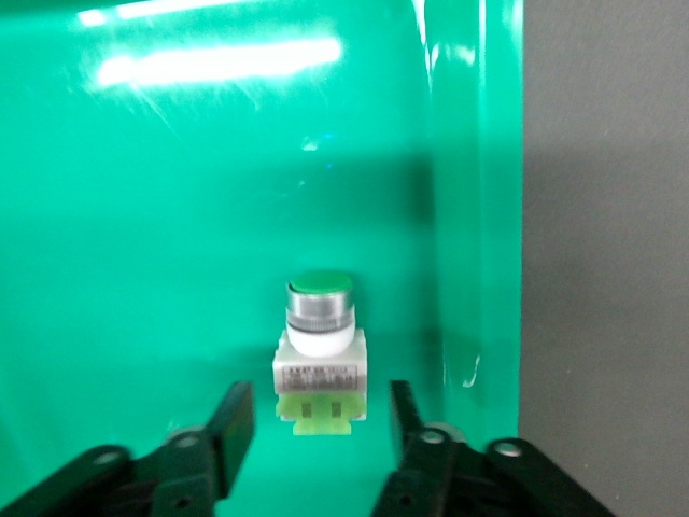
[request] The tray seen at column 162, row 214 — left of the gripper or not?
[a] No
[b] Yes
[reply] b
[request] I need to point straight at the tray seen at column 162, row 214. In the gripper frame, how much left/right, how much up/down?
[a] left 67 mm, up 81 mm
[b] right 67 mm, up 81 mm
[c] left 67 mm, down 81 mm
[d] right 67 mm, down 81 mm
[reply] a
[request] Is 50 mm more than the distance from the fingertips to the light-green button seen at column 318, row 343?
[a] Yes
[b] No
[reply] a
